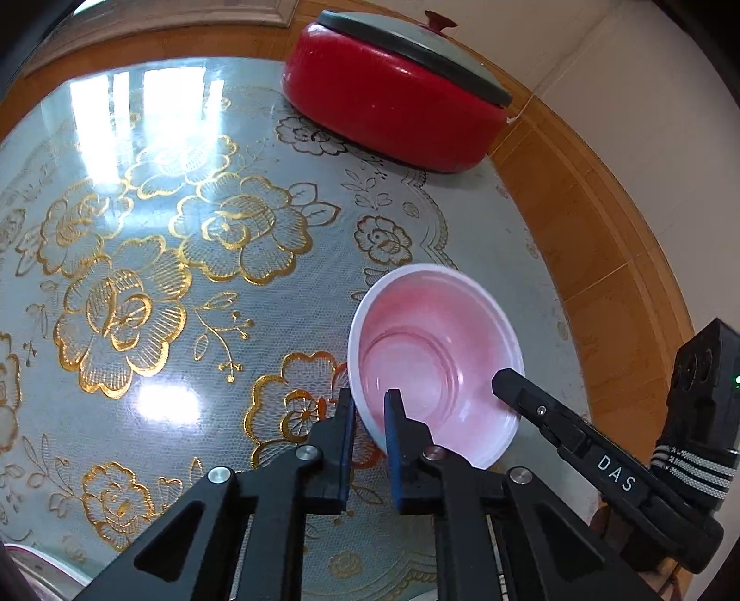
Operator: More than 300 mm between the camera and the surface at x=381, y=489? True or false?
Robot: false
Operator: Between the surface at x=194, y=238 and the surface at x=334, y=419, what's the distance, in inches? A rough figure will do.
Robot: roughly 7 in
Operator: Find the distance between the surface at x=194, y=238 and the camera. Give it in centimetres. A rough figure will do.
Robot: roughly 17 cm
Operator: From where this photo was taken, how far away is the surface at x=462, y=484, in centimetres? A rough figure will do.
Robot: roughly 6 cm
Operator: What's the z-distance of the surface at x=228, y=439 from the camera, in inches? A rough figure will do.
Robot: roughly 5 in
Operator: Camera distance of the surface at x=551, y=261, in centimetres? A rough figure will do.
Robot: roughly 95 cm
